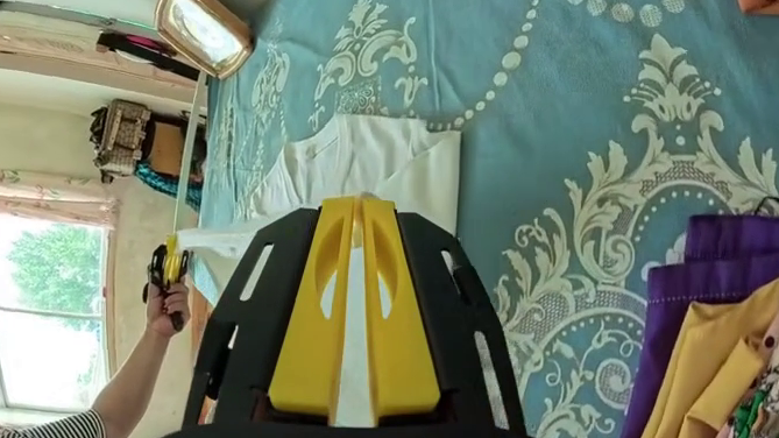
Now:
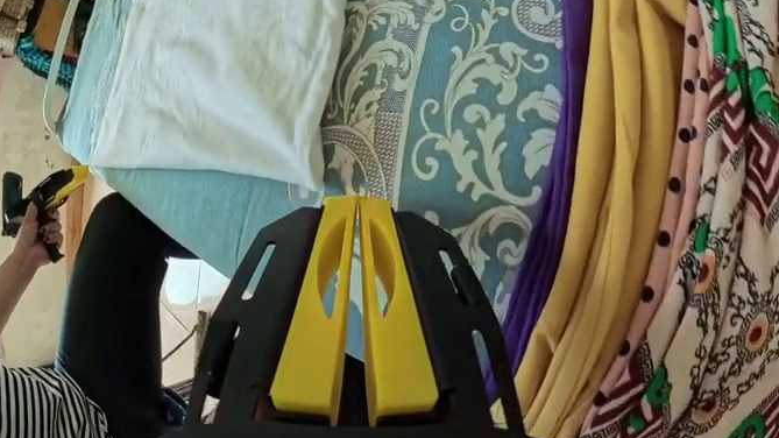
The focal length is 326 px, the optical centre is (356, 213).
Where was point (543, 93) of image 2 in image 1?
out of view
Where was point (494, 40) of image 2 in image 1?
[578, 400]
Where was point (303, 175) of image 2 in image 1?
out of view
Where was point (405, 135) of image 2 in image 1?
out of view
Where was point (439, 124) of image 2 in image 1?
out of view
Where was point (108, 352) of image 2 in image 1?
out of view
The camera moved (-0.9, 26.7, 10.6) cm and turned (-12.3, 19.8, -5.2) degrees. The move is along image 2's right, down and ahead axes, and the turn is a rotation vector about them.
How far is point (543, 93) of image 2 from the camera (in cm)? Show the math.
Same point in image 1: out of view, so can't triangulate
Depth by eye: about 20.5 cm
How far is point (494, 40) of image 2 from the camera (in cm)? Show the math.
Same point in image 1: (578, 400)
Lens distortion: too large to triangulate
Depth by eye: about 22.3 cm
